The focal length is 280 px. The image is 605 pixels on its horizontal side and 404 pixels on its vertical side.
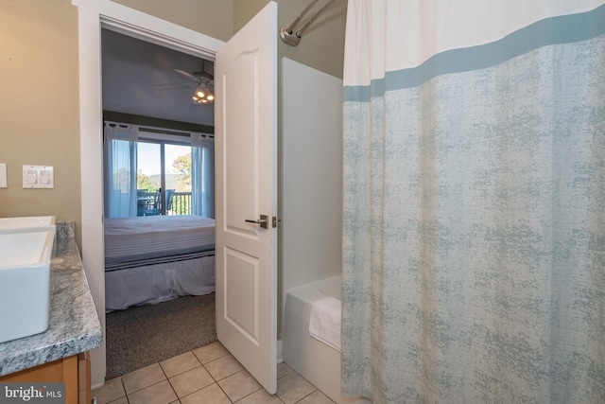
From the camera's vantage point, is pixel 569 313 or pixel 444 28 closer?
pixel 569 313

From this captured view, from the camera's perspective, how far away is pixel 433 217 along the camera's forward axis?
100 centimetres

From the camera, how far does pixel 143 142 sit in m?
5.41

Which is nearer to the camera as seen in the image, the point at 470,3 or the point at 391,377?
the point at 470,3

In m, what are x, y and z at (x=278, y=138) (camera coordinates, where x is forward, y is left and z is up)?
(1.72, 0.15, 0.40)

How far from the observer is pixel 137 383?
5.17 ft

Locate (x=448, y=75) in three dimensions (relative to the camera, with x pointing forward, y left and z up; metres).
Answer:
(0.95, -0.50, 0.44)

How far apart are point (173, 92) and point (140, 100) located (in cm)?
74

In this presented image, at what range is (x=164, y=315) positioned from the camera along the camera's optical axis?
7.79 ft

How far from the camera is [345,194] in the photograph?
1.30 m

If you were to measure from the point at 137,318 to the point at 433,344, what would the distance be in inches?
91.2

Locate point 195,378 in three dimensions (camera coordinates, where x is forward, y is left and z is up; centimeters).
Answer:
(162, 63, -104)

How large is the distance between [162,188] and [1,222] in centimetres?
497

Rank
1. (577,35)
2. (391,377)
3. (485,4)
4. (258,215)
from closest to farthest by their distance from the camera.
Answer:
(577,35) < (485,4) < (391,377) < (258,215)

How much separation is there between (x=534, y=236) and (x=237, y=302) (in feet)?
4.91

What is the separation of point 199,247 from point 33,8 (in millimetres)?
2072

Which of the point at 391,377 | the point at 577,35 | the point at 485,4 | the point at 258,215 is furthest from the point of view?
the point at 258,215

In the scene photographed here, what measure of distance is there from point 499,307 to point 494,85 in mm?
703

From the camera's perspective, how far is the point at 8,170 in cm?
130

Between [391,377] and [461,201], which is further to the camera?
[391,377]

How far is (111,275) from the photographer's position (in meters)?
2.34

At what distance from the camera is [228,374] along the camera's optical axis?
167 cm

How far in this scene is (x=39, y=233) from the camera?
1.02 meters
